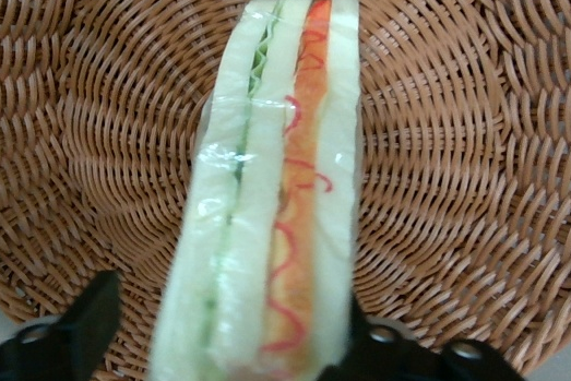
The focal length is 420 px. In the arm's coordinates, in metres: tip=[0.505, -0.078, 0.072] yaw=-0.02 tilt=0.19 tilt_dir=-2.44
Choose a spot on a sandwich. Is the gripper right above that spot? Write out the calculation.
Sandwich: pixel (270, 209)
Where the gripper would land: (248, 216)
Offset right in the image ≈ 0.020 m
Offset up in the image ≈ 0.045 m
Image right, in the arm's axes = (cos(yaw), sin(yaw)) = (cos(-0.02), sin(-0.02)) = (1.000, -0.020)
Image up, in the arm's axes = (-sin(yaw), cos(yaw)) = (0.020, 1.000)
Move = offset right × image right + offset up × image up = 0.020 × (1.000, -0.020) + 0.045 × (0.020, 1.000) = (0.021, 0.045) m
New position = tip + move = (0.505, -0.078) + (0.021, 0.045) = (0.526, -0.033) m
Length of the move = √(0.021² + 0.045²) = 0.050 m
Lined up (within 0.02 m)? 0.050 ≥ 0.02, so no
